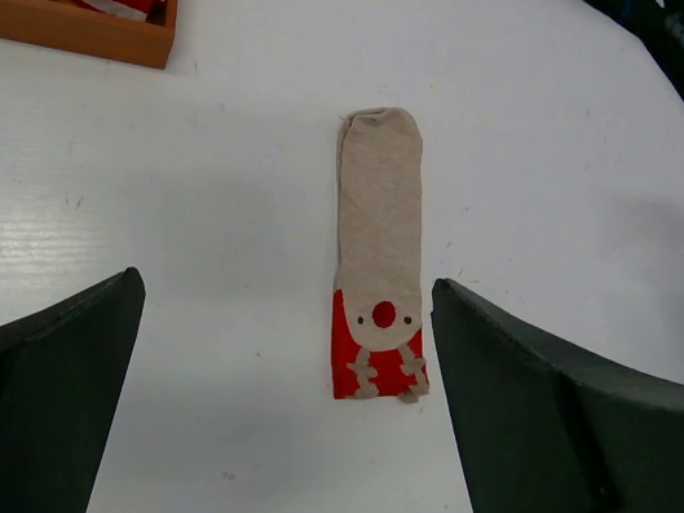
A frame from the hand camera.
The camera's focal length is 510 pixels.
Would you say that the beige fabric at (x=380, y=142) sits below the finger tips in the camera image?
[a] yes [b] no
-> b
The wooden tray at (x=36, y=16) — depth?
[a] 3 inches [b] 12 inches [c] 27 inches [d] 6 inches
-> b
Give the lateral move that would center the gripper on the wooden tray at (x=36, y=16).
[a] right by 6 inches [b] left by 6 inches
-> b
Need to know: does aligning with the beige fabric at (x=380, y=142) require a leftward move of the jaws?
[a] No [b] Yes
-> a
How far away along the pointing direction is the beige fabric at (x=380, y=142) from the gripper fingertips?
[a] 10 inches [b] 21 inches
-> a
